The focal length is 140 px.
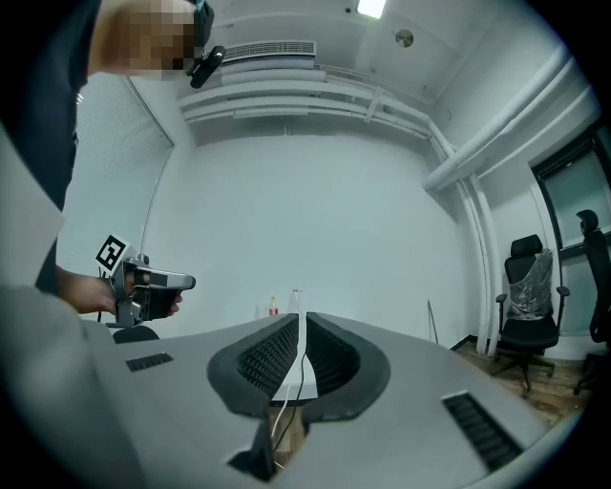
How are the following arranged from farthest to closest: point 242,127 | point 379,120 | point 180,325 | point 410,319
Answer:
point 242,127 > point 379,120 > point 410,319 > point 180,325

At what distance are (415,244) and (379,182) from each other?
2.406ft

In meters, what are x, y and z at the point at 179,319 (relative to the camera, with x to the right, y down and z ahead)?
(-1.056, 0.651, 0.894)

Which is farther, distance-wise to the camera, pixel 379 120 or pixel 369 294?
pixel 379 120

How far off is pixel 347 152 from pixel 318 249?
3.792ft

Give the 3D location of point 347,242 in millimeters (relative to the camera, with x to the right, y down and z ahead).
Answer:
(349, 1, 1192)

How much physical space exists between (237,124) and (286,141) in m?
0.771

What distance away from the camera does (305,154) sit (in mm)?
1377

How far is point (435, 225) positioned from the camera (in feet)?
4.323

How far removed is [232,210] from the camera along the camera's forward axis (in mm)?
1176

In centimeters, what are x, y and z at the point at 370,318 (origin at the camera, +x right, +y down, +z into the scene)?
(54.2, 63.8, 106.0)

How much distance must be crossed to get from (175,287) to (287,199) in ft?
3.752

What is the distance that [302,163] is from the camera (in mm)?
1342

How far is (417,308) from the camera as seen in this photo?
1.099 meters

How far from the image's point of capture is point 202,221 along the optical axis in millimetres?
1130

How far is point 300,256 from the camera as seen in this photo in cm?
113.1

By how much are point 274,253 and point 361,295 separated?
78.4 cm

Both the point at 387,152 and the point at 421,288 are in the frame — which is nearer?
the point at 421,288

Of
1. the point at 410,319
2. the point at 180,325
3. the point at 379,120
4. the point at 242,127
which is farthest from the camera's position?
the point at 242,127

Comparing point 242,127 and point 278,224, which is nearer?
point 278,224

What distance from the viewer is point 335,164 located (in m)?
1.371

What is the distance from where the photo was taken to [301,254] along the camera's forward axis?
1.136 meters

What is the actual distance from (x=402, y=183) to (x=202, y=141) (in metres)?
2.452
